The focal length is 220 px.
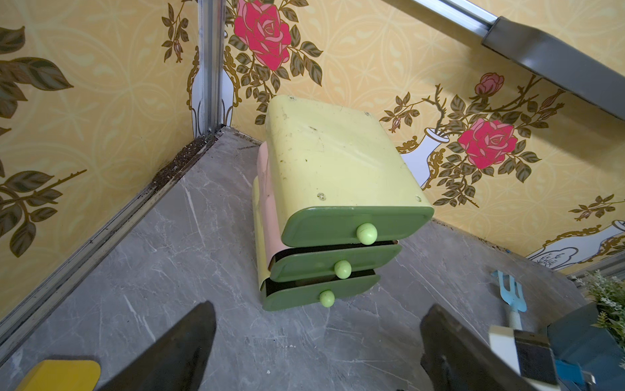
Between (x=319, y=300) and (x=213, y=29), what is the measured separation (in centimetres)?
52.9

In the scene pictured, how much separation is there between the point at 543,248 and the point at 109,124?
1.084 metres

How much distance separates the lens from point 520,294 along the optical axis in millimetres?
527

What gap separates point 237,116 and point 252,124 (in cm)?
4.4

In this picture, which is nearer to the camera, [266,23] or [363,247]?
[363,247]

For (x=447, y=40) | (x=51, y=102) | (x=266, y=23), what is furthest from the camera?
(x=266, y=23)

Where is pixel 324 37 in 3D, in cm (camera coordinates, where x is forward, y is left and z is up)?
(44.5, -2.5, 30.0)

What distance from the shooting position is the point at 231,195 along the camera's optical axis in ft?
1.548

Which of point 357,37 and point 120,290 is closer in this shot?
point 120,290

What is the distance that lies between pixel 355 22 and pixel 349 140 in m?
0.265

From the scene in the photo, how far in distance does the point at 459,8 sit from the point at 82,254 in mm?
717

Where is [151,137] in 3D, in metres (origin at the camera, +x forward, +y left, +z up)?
(0.430, 0.310, 0.104)

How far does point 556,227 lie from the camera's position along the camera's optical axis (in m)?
0.615

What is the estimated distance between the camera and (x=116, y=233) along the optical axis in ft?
1.264

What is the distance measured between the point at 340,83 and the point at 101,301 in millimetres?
537

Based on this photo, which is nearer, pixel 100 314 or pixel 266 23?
pixel 100 314

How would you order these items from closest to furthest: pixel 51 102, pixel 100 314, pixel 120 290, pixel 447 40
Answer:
pixel 51 102
pixel 100 314
pixel 120 290
pixel 447 40

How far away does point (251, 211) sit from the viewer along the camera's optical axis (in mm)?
463

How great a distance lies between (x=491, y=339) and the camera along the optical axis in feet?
0.679

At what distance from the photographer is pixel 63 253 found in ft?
1.121

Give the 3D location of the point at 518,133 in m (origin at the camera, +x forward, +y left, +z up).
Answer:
(0.486, -0.457, 0.128)

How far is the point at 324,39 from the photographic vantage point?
44.7cm

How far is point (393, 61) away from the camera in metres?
0.447
